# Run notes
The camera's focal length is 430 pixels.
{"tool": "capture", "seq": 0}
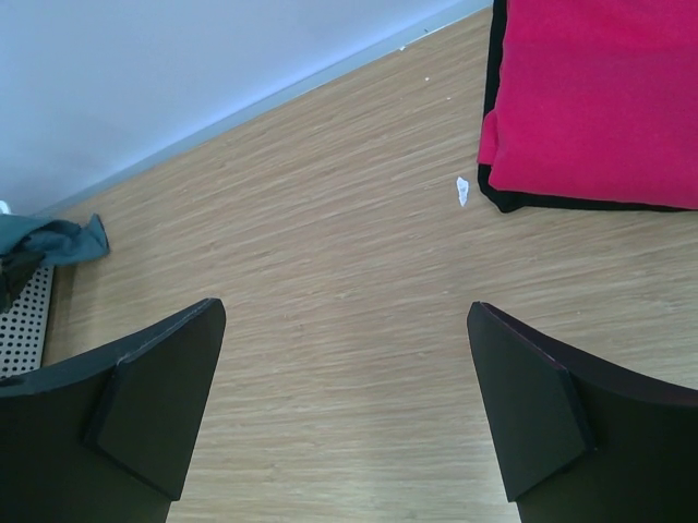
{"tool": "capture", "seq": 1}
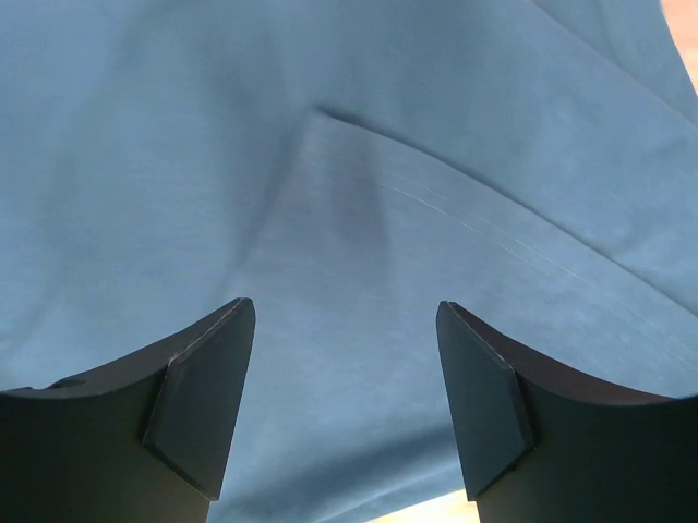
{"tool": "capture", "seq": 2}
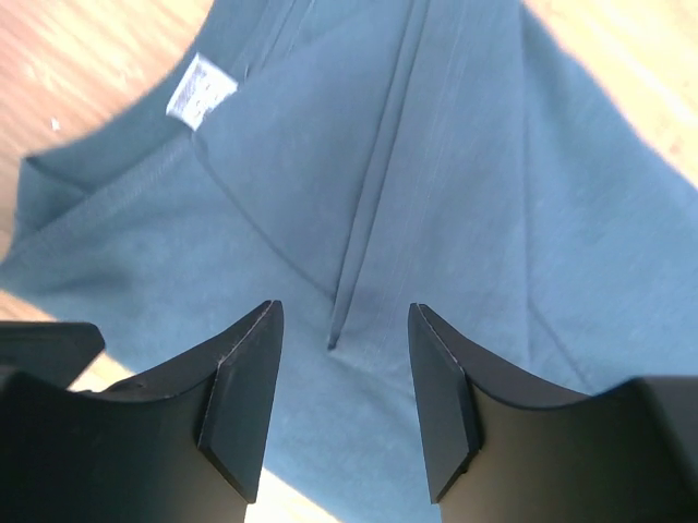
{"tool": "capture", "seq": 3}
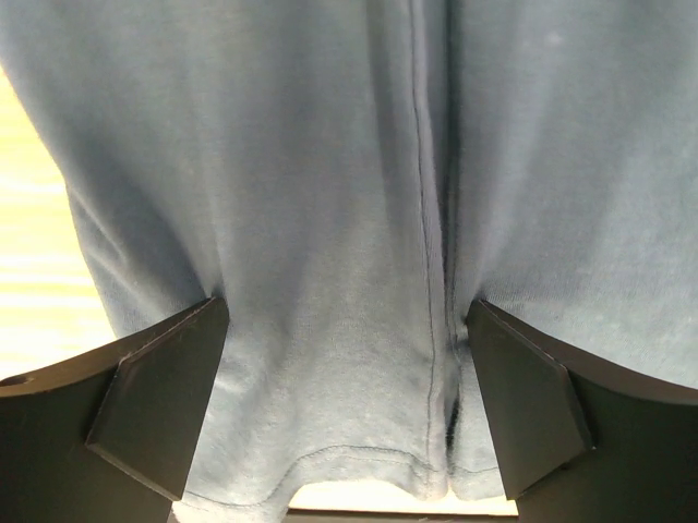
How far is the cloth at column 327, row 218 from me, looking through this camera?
13.2 cm
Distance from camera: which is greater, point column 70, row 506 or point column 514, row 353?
point column 514, row 353
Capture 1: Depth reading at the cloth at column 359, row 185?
20.3 cm
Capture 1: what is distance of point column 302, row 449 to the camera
25.1 cm
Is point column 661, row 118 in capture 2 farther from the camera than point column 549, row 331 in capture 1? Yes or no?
no
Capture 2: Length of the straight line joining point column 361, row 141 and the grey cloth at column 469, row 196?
5.5 cm
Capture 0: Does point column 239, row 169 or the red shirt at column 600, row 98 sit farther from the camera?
point column 239, row 169
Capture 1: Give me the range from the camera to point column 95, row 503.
6.5 cm
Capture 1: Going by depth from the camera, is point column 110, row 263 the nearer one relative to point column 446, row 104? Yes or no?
no
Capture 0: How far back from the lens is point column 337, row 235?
44.0 cm
